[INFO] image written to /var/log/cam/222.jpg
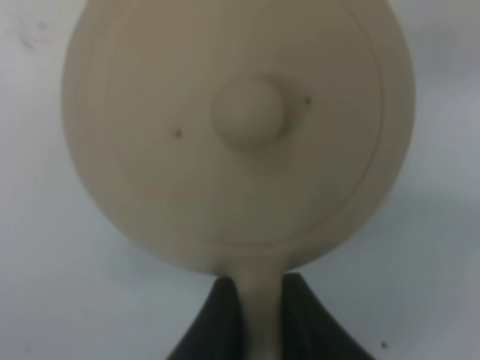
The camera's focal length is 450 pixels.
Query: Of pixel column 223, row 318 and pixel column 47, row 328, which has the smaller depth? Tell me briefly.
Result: Pixel column 223, row 318, I think.
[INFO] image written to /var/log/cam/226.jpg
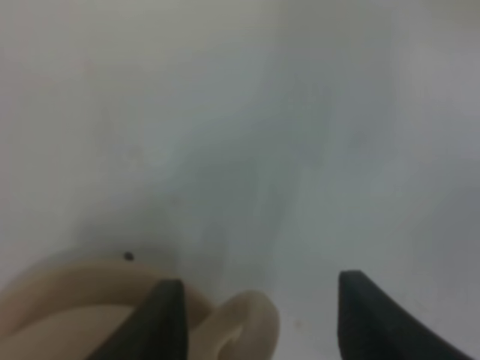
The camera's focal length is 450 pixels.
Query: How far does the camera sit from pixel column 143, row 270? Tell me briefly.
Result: 16.9 cm, roughly.
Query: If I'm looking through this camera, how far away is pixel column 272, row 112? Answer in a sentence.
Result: I'd estimate 17.0 cm.
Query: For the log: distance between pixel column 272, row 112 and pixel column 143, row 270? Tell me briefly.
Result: 7.6 cm or so.
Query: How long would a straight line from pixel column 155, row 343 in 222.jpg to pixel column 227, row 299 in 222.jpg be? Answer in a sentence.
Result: My estimate is 10.7 cm.
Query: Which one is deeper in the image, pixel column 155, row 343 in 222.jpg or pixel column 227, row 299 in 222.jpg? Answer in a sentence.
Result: The farther one is pixel column 155, row 343 in 222.jpg.
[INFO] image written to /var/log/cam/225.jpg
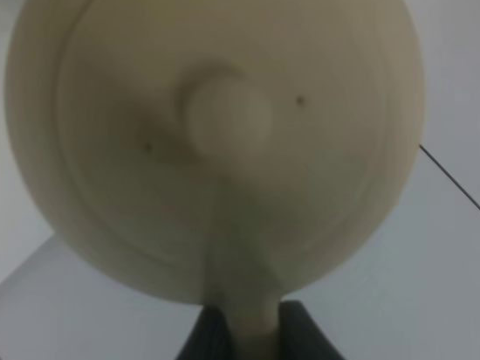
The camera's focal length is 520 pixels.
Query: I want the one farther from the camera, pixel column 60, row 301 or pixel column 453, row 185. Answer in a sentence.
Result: Pixel column 60, row 301 is farther.
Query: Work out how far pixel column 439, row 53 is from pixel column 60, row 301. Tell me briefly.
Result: Close to 40.6 cm.
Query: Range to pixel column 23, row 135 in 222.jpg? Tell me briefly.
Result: Somewhere near 17.1 cm.
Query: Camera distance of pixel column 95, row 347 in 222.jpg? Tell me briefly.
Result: 19.1 cm, roughly.
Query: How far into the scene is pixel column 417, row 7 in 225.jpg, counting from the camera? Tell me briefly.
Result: Looks like 42.6 cm.
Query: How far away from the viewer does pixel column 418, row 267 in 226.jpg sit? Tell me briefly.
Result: Around 17.8 cm.
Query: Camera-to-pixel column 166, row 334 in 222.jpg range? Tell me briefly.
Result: Approximately 19.4 cm.
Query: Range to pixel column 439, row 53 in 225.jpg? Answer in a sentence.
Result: Pixel column 439, row 53 in 225.jpg sits about 42.6 cm away.
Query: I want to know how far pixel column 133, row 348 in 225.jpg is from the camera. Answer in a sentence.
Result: The depth is 49.8 cm.
